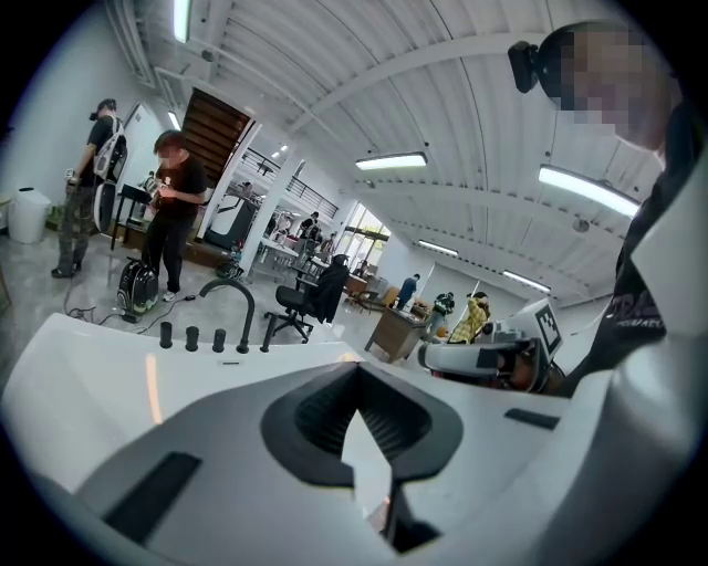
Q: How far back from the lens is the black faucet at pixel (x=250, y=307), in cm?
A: 53.9
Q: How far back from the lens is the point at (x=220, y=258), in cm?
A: 221.1
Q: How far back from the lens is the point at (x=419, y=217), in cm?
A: 358.7
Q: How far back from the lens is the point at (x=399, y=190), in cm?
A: 266.4
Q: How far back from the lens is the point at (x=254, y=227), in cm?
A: 246.5
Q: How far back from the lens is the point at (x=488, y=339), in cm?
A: 18.2
